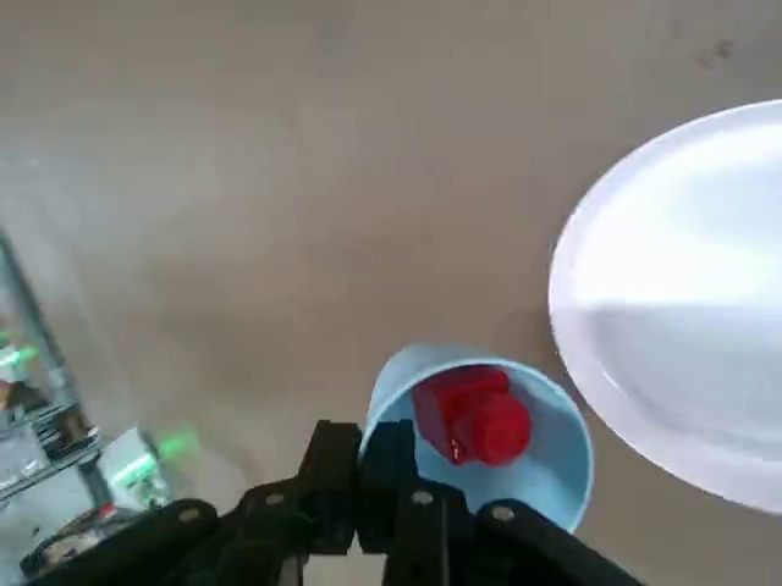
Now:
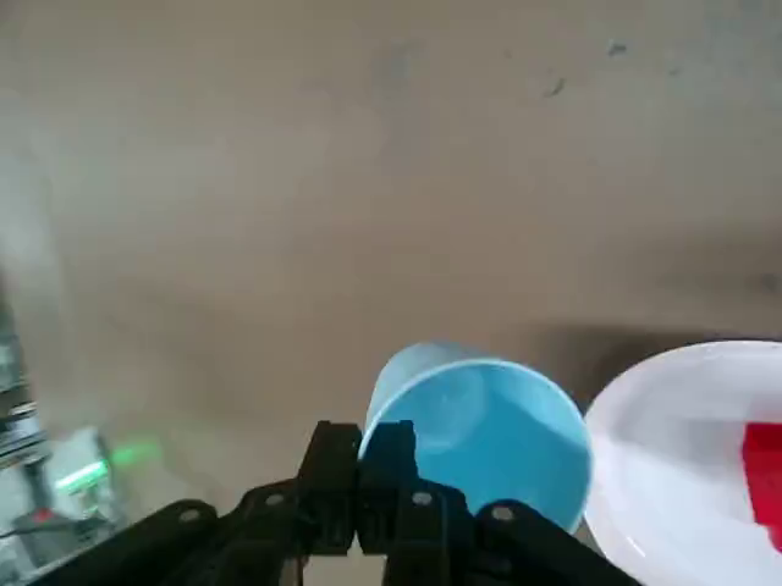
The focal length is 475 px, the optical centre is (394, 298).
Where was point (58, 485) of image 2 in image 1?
[114, 480]
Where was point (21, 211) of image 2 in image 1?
[39, 230]
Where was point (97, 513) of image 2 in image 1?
[153, 503]
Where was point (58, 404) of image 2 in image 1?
[107, 411]
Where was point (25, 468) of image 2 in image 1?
[80, 467]
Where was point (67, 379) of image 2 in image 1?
[109, 383]
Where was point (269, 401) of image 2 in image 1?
[273, 351]
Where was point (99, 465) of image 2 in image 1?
[148, 458]
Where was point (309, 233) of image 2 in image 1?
[272, 162]
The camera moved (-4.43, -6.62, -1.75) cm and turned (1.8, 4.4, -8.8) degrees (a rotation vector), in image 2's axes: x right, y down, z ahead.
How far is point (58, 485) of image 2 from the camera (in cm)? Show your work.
Same point in image 1: (114, 480)
Lens distortion: small
Without the rotation = (114, 480) rotated by (-1.8, -4.4, 8.8) degrees = (31, 456)
Disparity in y = 456 - 485 = -29 px
Pixels from centre = 456 - 298 = 158 px
Depth = (focal length × move down - pixels from centre × move ahead) / disparity = (475 × (-6.62) - 158 × (-1.75)) / (-29) = (-3144.5 - (-276.5)) / (-29) = -2868 / (-29) = 98.9 cm
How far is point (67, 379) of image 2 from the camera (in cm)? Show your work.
Same point in image 1: (109, 383)
Lens distortion: small
Without the rotation = (109, 383) rotated by (-1.8, -4.4, 8.8) degrees = (44, 353)
Disparity in y = 353 - 379 = -26 px
Pixels from centre = 353 - 298 = 55 px
Depth = (focal length × move down - pixels from centre × move ahead) / disparity = (475 × (-6.62) - 55 × (-1.75)) / (-26) = (-3144.5 - (-96.25)) / (-26) = -3048.25 / (-26) = 117.2 cm
